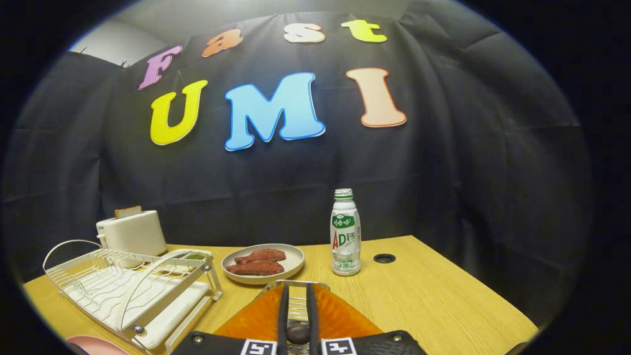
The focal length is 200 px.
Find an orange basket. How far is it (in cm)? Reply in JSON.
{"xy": [344, 320], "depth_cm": 8.9}
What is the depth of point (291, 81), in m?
0.587
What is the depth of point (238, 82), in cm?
61.0
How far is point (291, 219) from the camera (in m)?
0.635
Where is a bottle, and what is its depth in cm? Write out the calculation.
Pixel: (345, 233)
Opposite edges: (329, 232), (360, 232)
Apparent span = 360 - 329 = 31 px
Physical span ≈ 5.9 cm
Distance = focal length × physical span / apparent span = 200 × 5.9 / 31 = 38.1 cm
